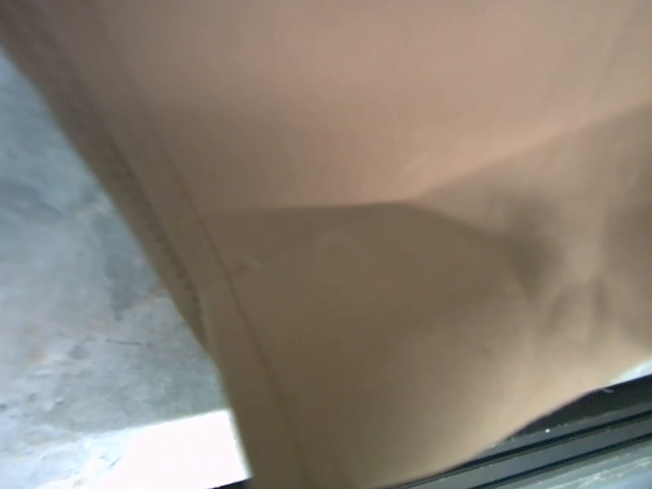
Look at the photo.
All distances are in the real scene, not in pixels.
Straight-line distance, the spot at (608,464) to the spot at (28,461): 32.8cm.
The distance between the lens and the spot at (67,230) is 6.1cm.
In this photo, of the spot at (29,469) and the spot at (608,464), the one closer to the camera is the spot at (29,469).
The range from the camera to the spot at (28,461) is 8.2cm.
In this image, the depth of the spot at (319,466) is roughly 6.8cm.
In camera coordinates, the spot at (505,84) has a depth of 7.0cm.
